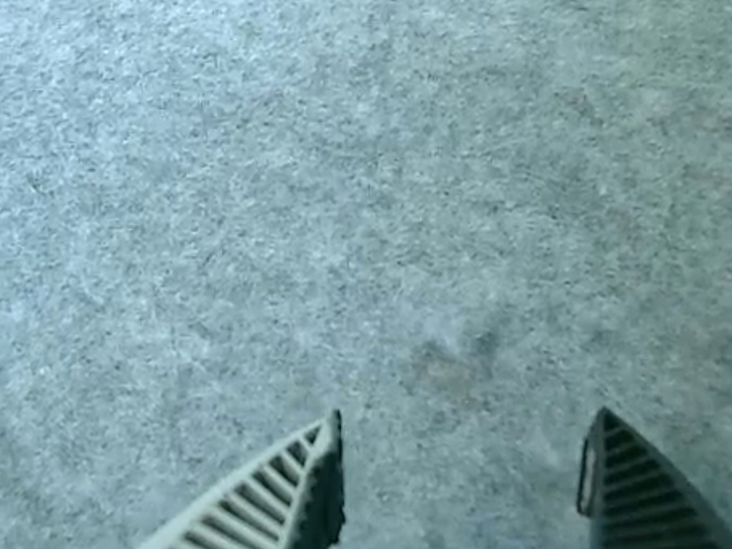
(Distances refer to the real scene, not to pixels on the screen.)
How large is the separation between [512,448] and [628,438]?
53 millimetres

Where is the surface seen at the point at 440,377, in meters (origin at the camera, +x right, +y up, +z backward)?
(0.018, -0.026, -0.179)

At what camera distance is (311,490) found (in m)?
0.11

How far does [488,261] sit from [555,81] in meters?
0.06

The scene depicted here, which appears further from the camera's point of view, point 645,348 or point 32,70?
point 32,70

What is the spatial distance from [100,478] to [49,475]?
1.5 centimetres

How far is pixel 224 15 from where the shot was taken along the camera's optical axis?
0.26 metres

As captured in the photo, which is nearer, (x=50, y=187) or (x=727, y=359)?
(x=727, y=359)

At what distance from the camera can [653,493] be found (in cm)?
10.1

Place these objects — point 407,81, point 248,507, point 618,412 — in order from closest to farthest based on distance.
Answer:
point 248,507 → point 618,412 → point 407,81

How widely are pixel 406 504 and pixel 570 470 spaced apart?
0.127 feet

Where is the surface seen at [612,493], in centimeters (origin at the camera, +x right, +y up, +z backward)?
(3.6, -3.2, -10.3)

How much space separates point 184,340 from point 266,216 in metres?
0.04

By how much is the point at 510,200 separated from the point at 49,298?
0.14 m

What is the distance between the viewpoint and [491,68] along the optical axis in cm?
21.7

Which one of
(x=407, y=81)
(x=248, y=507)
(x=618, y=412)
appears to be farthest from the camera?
(x=407, y=81)

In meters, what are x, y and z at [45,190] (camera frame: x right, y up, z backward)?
(-0.102, 0.026, -0.242)

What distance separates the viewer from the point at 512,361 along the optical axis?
17.5 centimetres

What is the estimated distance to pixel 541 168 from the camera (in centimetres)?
19.7

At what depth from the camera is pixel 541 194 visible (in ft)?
0.64

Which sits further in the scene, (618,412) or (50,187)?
(50,187)

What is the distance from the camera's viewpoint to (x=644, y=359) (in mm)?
166

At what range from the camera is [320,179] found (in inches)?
8.48
